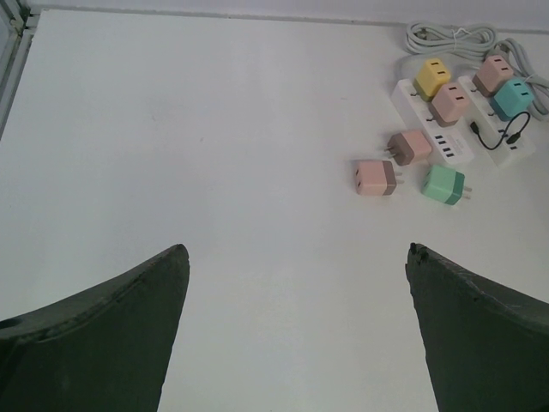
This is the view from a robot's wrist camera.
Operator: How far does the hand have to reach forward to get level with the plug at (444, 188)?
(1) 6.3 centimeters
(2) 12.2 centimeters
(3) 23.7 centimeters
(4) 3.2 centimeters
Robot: 3
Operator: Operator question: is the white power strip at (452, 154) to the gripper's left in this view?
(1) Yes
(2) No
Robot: 2
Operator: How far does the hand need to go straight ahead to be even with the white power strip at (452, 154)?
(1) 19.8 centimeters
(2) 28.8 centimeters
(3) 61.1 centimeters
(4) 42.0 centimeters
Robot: 2
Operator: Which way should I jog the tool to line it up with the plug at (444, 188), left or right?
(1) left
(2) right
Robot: 2
